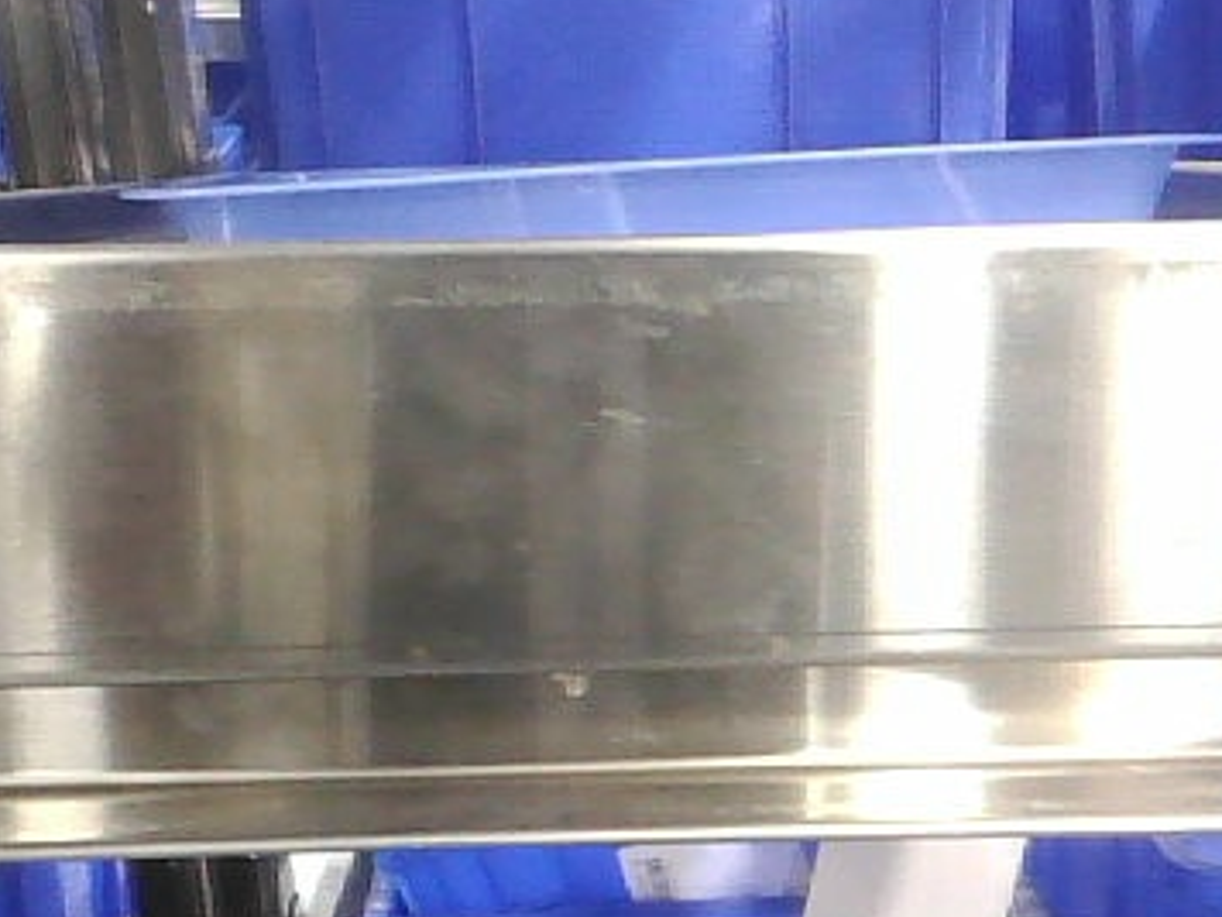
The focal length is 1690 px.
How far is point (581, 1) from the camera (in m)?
0.732
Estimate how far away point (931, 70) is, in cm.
73.8
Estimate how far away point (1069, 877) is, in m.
1.228
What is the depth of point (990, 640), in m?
0.273
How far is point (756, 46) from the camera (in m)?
0.738
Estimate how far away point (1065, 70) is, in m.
0.939
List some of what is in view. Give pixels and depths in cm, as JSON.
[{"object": "blue plastic tray", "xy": [1055, 173], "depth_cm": 50.1}, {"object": "blue crate", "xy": [1172, 915], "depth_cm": 100.4}, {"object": "stainless steel shelf rail", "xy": [839, 530], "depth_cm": 26.9}]
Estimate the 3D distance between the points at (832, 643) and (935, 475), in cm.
3.2
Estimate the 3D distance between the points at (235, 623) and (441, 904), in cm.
67.4
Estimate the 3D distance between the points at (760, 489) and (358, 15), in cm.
54.8
